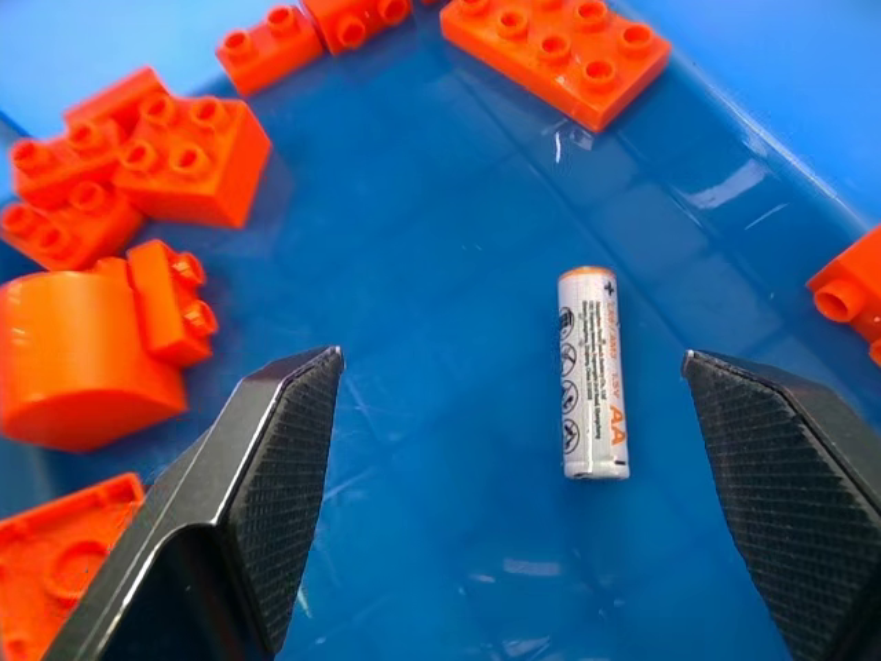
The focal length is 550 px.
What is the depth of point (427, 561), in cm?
12.2
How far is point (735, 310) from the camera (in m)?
0.133
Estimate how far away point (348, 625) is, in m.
0.120
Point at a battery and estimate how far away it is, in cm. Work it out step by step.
Position in the image: (592, 372)
Endpoints: (590, 266), (596, 478)
Size in pixels = sqrt((596 - 590)**2 + (478 - 266)**2) = 212 px
Actual size ~ 5.0 cm
Depth = focal length * actual size / size in pixels = 550 * 5.0 / 212 = 13.0 cm
